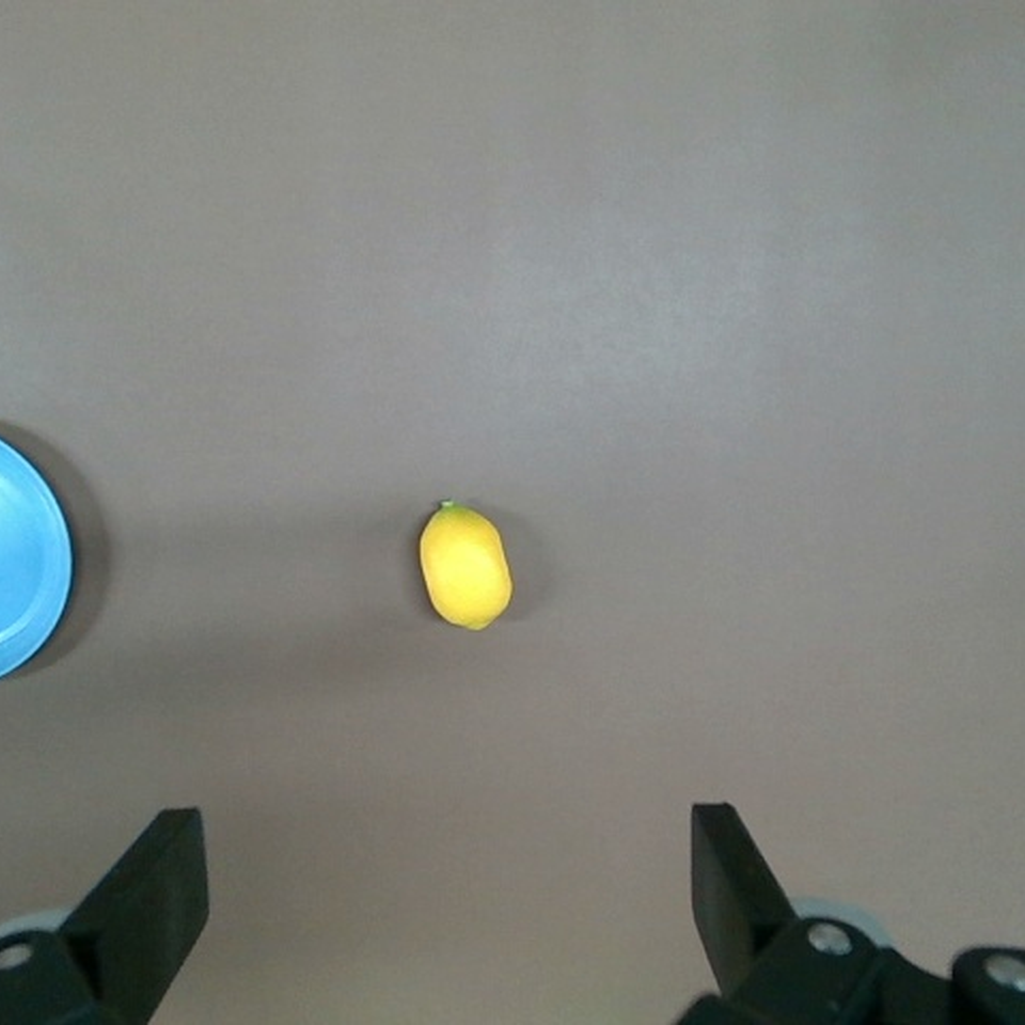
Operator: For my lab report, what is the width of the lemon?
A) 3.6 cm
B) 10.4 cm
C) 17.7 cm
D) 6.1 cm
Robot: D) 6.1 cm
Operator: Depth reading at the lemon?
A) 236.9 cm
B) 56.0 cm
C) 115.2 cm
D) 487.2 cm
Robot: B) 56.0 cm
